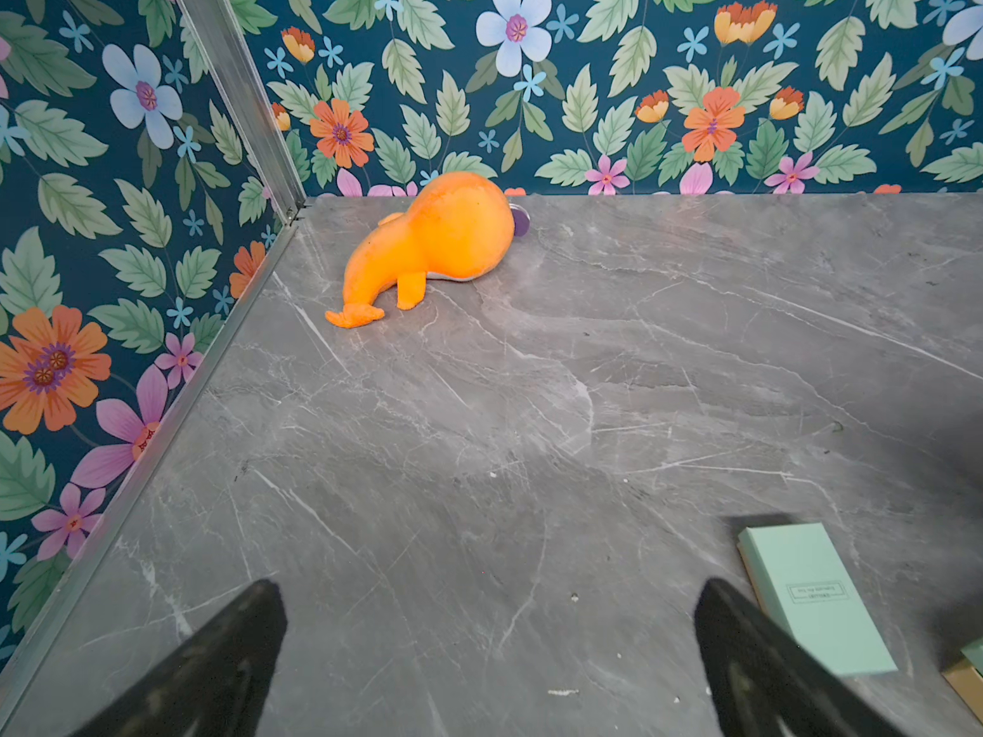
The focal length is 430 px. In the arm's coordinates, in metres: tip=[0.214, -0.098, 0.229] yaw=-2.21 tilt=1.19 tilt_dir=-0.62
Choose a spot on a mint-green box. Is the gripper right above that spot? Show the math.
Mint-green box: at (810, 600)
Where the gripper would land: (510, 700)
Error right in the picture: about 0.185 m
Error up in the picture: about 0.043 m
Picture right, in the arm's axes = (cos(yaw), sin(yaw)) = (cos(-2.21), sin(-2.21)) = (-0.597, -0.803)
Picture up, in the arm's axes = (-sin(yaw), cos(yaw)) = (0.803, -0.597)
Move = error right * picture right + error up * picture up = 0.185 * (-0.597, -0.803) + 0.043 * (0.803, -0.597) = (-0.076, -0.174) m
Target = tip + move = (0.214, -0.098) + (-0.076, -0.174) = (0.138, -0.272) m
Distance to move = sqrt((-0.076)^2 + (-0.174)^2) = 0.190 m
Lined up (within 0.02 m)? 0.190 >= 0.02, so no
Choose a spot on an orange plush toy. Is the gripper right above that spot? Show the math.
Orange plush toy: at (451, 238)
Where the gripper would land: (510, 700)
Error right in the picture: about -0.053 m
Error up in the picture: about 0.350 m
Picture right, in the arm's axes = (cos(yaw), sin(yaw)) = (cos(-2.21), sin(-2.21)) = (-0.597, -0.803)
Picture up, in the arm's axes = (-sin(yaw), cos(yaw)) = (0.803, -0.597)
Move = error right * picture right + error up * picture up = -0.053 * (-0.597, -0.803) + 0.350 * (0.803, -0.597) = (0.313, -0.166) m
Target = tip + move = (0.214, -0.098) + (0.313, -0.166) = (0.527, -0.264) m
Distance to move = sqrt(0.313^2 + (-0.166)^2) = 0.354 m
Lined up (within 0.02 m)? 0.354 >= 0.02, so no
